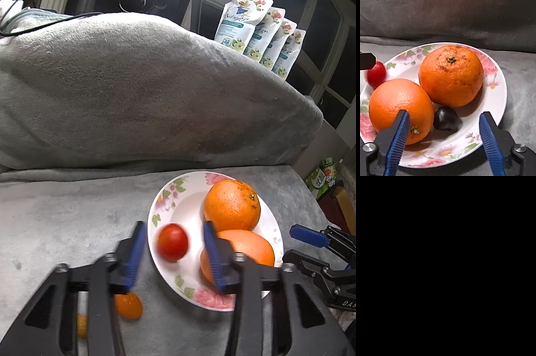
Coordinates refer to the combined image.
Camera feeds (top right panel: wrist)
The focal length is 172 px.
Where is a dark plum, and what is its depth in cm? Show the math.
Pixel: (446, 118)
Edge pixels: (446, 130), (450, 107)
Apparent size = √((450 - 446)² + (130 - 107)²) = 23 px
Real size ≈ 2.4 cm
Distance from the camera = focal length × real size / apparent size = 172 × 2.4 / 23 = 17.9 cm
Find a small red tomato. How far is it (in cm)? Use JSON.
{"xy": [376, 74], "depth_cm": 20.0}
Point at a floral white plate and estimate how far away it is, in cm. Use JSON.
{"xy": [495, 96], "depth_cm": 17.2}
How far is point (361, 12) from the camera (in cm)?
30.7
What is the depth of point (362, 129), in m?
0.17
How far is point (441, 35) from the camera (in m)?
0.29
